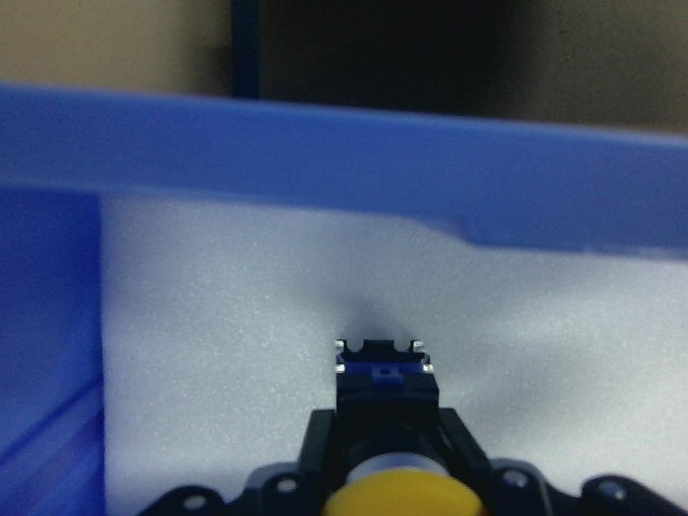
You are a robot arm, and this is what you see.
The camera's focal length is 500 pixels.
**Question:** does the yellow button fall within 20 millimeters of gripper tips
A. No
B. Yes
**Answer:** A

